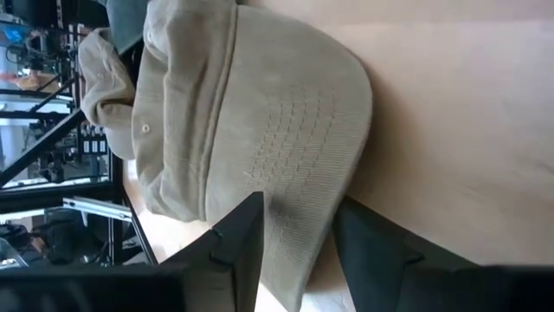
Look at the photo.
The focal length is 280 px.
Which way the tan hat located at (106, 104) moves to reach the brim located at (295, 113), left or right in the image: right.
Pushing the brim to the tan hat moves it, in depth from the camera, farther
